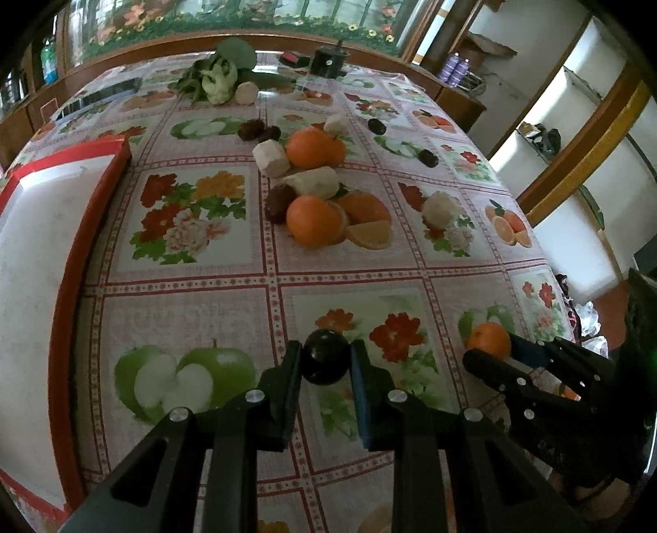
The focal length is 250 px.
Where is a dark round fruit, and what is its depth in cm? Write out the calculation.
Location: (325, 352)
Opposite edges: (323, 385), (328, 328)
Apparent size = √((328 - 323)² + (385 - 328)²) = 57 px
Physical size ≈ 2.8 cm
Depth = focal length · physical size / apparent size = 250 · 2.8 / 57 = 12.3 cm
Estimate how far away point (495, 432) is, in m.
0.054
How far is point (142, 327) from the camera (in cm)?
11.9
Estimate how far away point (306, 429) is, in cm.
12.2
